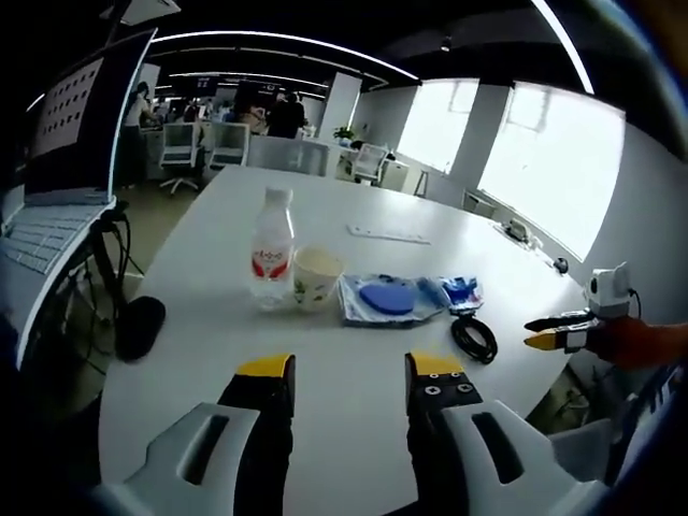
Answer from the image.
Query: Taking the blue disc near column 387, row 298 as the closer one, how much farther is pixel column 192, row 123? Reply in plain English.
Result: Along the optical axis, pixel column 192, row 123 is offset behind the blue disc near column 387, row 298 by 132.9 centimeters.
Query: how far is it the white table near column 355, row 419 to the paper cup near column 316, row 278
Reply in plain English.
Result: From the white table near column 355, row 419 to the paper cup near column 316, row 278 it is 18.0 centimeters.
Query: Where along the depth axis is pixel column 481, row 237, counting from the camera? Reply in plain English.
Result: Pixel column 481, row 237 appears at a camera distance of 101.4 centimeters.
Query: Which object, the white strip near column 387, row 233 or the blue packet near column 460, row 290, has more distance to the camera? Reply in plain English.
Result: For the white strip near column 387, row 233 versus the blue packet near column 460, row 290, the deeper object is the white strip.
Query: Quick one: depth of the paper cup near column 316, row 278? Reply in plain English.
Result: Measured from the camera, the paper cup near column 316, row 278 is 28.7 centimeters away.
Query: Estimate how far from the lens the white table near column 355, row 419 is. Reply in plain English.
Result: The distance between the camera and the white table near column 355, row 419 comes out to 20.4 centimeters.
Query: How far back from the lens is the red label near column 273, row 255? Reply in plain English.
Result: The camera sees the red label near column 273, row 255 at a depth of 25.6 centimeters.
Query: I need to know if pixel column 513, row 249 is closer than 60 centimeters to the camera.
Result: No.
